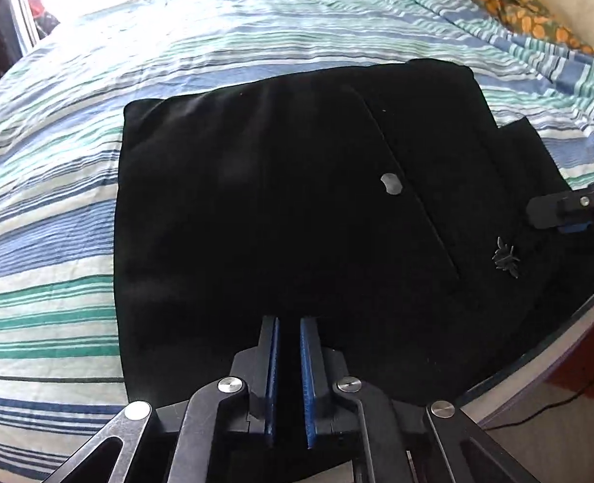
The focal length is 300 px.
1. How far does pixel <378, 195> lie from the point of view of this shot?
Roughly 155 millimetres.
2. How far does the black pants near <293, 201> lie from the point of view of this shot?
Roughly 149 millimetres.
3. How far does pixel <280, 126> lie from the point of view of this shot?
Roughly 163 millimetres.
